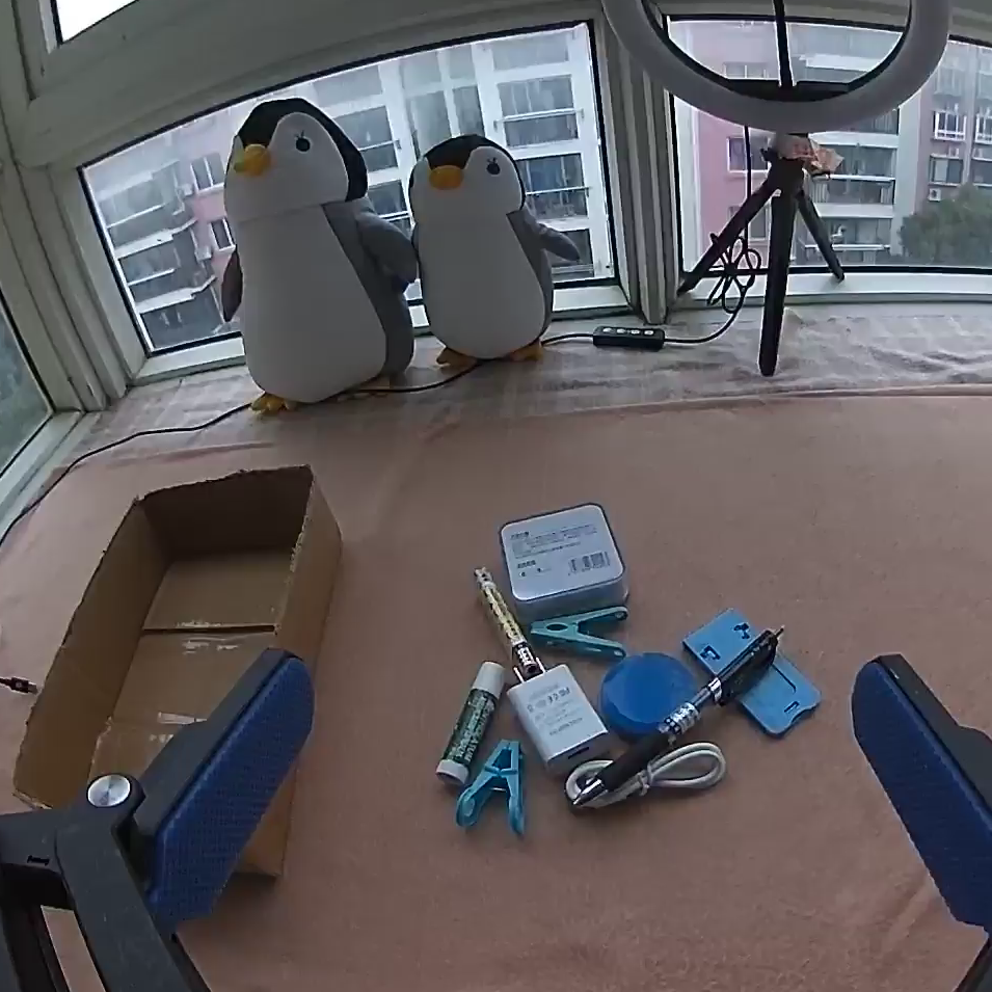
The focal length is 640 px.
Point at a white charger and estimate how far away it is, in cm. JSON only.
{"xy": [557, 717], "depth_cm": 29.7}
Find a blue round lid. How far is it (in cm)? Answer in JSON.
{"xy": [645, 691], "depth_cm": 31.3}
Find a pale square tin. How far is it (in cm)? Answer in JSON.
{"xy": [564, 558], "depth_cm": 37.7}
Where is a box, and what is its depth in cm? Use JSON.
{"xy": [183, 644], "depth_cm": 37.1}
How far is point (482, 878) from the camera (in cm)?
25.3
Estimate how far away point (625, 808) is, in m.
0.28
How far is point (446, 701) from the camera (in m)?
0.33
